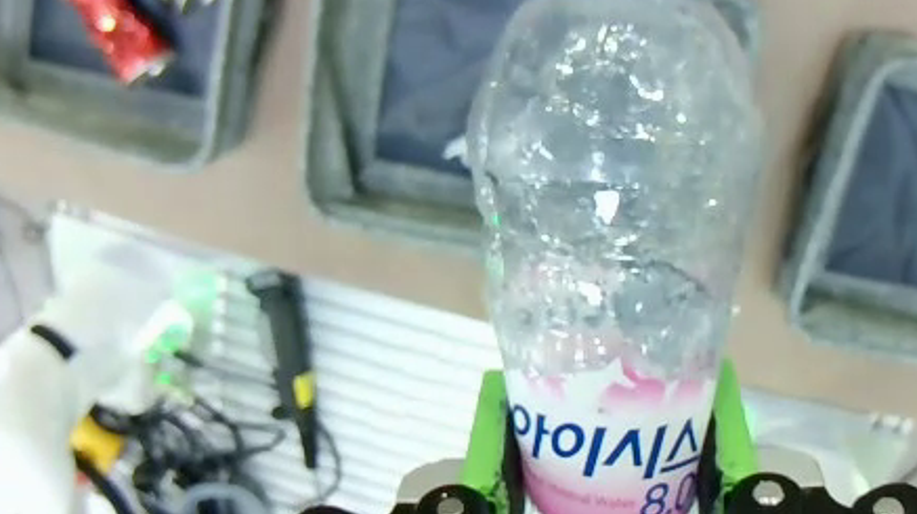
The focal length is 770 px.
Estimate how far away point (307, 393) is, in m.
0.831
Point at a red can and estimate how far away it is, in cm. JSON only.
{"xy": [137, 53], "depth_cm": 52.6}
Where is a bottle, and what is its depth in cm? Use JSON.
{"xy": [611, 145], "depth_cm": 10.3}
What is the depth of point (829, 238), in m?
0.593
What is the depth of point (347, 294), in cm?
80.9
